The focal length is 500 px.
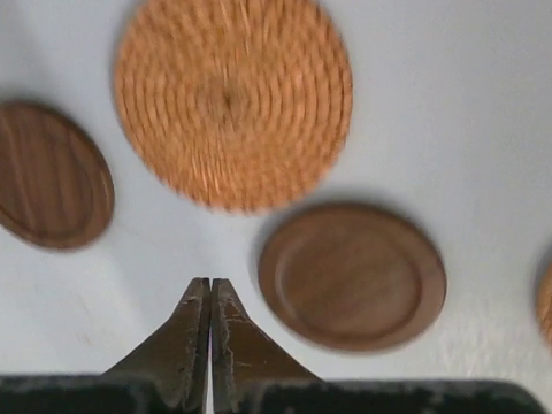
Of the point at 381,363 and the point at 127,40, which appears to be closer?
the point at 127,40

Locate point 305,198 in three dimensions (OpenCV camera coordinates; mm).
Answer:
(13, -4, 238)

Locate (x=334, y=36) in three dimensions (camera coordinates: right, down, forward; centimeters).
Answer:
(2.2, -6.7, 20.0)

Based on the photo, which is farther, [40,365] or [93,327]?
[40,365]

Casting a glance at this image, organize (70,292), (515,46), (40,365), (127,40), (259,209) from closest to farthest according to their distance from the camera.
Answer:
(515,46) < (127,40) < (259,209) < (70,292) < (40,365)

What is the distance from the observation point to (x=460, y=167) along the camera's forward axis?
0.713 ft

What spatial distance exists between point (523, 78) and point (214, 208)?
0.461 feet

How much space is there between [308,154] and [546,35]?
9.6 cm

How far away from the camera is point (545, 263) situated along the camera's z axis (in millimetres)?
230

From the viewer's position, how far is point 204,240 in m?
0.260

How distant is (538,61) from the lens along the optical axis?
0.194m

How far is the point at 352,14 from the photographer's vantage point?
19.7 cm

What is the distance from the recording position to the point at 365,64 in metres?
0.205

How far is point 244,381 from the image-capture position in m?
0.073

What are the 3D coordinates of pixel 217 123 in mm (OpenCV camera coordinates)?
(-27, -37, 223)

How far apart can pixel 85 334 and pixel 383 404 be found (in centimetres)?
32.1

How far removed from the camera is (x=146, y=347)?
89mm

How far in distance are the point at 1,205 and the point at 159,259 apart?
0.097 meters

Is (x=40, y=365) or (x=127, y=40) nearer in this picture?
(x=127, y=40)

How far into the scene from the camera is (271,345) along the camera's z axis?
0.091 meters

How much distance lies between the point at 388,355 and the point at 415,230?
0.081 meters

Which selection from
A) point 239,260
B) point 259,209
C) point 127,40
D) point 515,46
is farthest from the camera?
point 239,260

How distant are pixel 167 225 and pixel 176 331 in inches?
6.64
